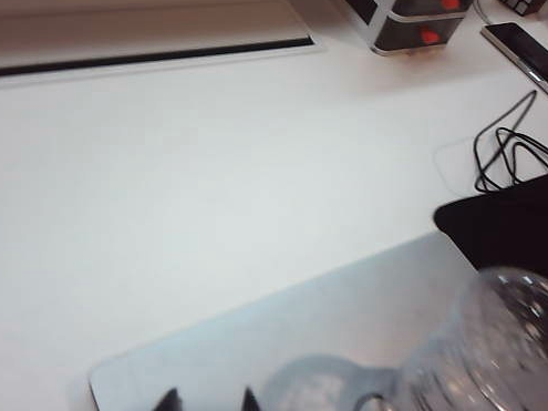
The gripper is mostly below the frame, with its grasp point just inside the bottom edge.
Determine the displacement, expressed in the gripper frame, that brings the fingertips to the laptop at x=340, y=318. 6.7 cm to the right; 17.5 cm down; 22.5 cm forward
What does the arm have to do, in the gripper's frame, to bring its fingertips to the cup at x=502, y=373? 12.1 cm to the right; 10.4 cm down; 10.7 cm forward
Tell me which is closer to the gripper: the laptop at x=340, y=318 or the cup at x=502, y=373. the cup
